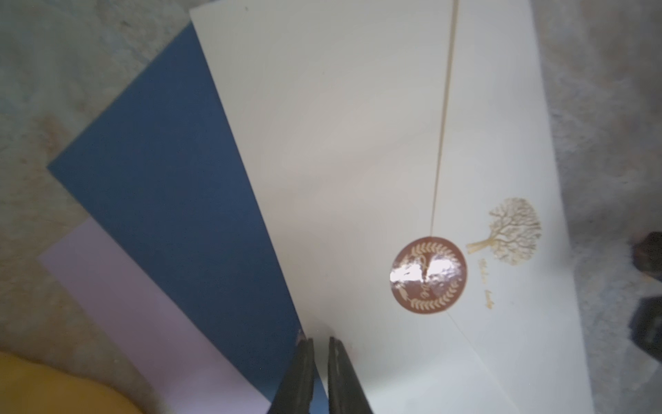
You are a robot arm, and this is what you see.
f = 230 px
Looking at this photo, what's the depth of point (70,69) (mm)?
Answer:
Approximately 80 millimeters
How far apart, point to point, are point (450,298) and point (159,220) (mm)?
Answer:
Approximately 122 millimeters
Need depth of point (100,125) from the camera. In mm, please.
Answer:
Approximately 83 millimeters
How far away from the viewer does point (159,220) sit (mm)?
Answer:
Approximately 89 millimeters
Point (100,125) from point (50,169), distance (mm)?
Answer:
Approximately 25 millimeters
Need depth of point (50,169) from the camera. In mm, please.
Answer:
Approximately 85 millimeters
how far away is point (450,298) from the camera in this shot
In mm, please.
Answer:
Approximately 98 millimeters
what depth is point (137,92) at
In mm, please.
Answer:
Approximately 82 millimeters
